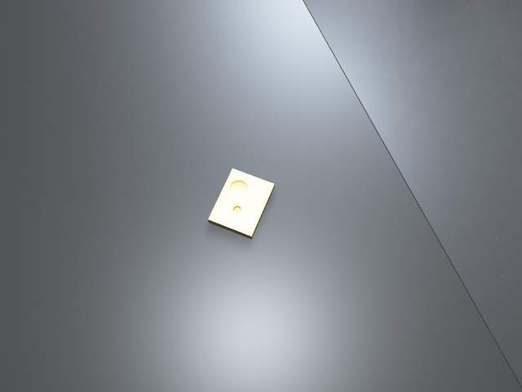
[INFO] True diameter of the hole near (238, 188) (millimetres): 19
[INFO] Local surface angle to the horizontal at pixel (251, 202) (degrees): 0
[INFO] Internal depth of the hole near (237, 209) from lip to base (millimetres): 6
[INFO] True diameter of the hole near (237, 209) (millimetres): 9
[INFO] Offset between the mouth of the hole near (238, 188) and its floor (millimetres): 4
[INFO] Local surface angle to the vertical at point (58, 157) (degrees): 90
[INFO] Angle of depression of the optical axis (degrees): 67
